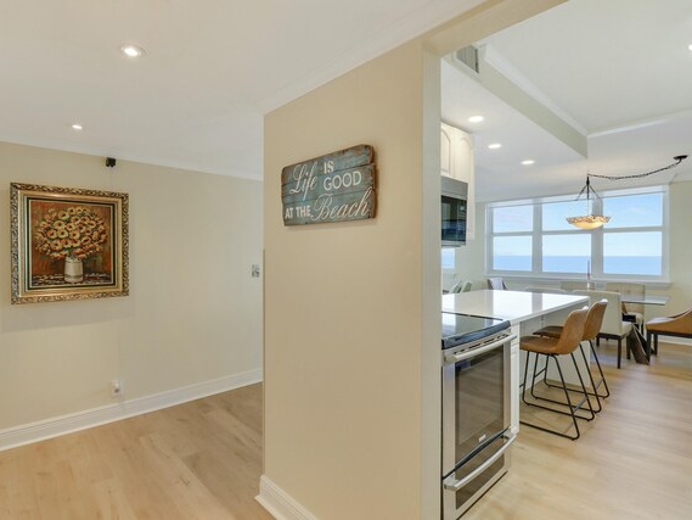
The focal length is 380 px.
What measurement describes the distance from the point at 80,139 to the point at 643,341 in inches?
255

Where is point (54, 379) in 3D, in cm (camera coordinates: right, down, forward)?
(-227, 93, 288)

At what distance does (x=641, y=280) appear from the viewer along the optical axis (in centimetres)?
598

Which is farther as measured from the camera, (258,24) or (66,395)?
(66,395)

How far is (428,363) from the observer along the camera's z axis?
146 cm

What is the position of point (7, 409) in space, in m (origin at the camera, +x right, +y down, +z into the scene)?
(-2.46, 1.09, 2.68)

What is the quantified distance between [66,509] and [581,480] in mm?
2947

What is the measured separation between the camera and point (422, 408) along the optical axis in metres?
1.43

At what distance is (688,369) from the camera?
4.42 meters

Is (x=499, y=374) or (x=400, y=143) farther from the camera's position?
(x=499, y=374)

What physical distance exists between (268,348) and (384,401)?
0.86 m

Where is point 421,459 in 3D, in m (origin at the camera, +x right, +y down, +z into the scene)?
(0.28, 0.74, 1.43)

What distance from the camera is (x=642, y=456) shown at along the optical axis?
2.57 metres

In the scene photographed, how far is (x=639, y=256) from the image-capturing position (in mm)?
6076

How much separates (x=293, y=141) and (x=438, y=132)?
0.81 m

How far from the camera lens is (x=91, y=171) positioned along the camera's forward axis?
3030mm

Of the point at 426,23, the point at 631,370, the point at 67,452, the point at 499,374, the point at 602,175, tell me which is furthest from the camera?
the point at 602,175

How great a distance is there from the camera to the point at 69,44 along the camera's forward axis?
154 cm

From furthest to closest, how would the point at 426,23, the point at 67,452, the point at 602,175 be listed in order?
the point at 602,175
the point at 67,452
the point at 426,23

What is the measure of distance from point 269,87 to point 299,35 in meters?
0.50

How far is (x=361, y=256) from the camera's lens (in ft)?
5.36

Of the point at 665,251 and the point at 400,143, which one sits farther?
the point at 665,251

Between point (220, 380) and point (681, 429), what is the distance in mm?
3902
